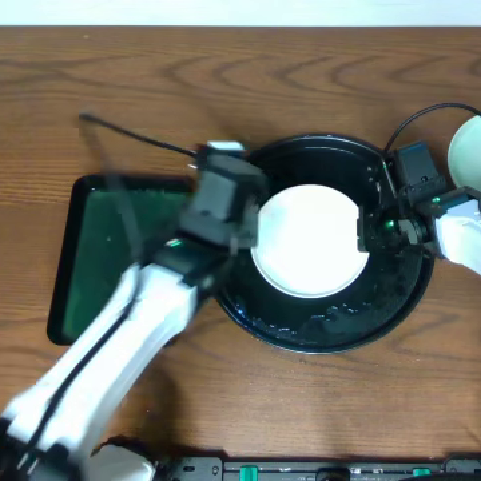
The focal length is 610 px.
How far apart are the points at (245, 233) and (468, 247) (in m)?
0.267
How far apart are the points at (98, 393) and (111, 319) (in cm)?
6.9
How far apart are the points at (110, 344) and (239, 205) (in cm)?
20.7
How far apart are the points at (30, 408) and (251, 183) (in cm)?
30.0
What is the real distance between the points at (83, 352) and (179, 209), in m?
0.290
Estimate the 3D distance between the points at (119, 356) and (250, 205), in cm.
29.9
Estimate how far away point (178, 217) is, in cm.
73.8
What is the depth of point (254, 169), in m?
0.638
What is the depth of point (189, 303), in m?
0.551
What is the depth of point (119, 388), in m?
0.481
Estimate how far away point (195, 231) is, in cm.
61.6
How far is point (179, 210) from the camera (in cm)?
73.5
